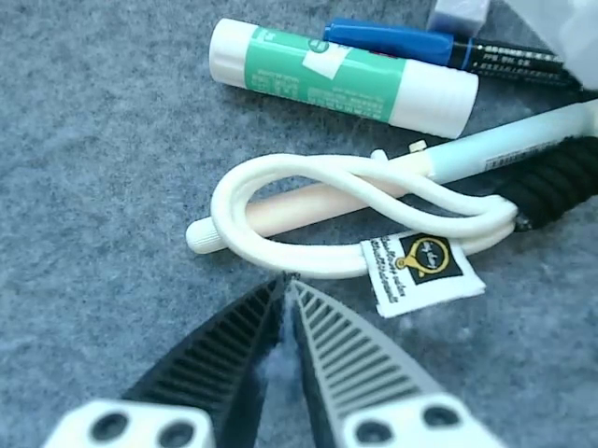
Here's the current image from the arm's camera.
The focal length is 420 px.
Question: How far off is the little white tag @ x=420, y=271 from whoever took this picture? [mm] Tell me briefly.
Answer: Looks like 120 mm.

Question: How far off is the pale blue pen @ x=505, y=139 from whoever took this picture? [mm] Tell me briefly.
Answer: Looks like 128 mm.

Question: How far off is the green-and-white glue stick @ x=342, y=79 from whoever took this picture? [mm] Tell me briefly.
Answer: Looks like 126 mm.

